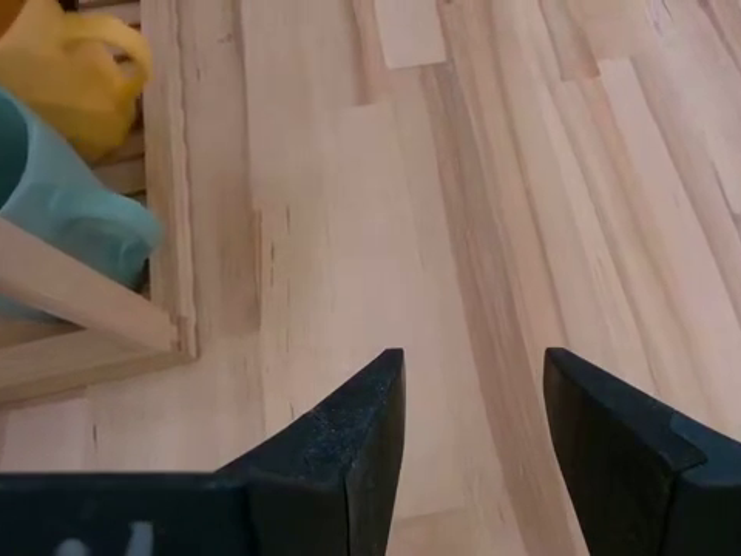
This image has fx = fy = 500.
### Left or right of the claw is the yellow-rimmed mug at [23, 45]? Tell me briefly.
Left for the yellow-rimmed mug at [23, 45].

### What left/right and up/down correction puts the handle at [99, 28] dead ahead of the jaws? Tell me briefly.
7 inches to the left and 3 inches up should do it.

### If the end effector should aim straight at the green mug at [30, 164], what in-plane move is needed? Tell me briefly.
Translate 6 inches to the left and 1 inch up.

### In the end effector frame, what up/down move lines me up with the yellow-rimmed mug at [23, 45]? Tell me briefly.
Looks like 3 inches up.

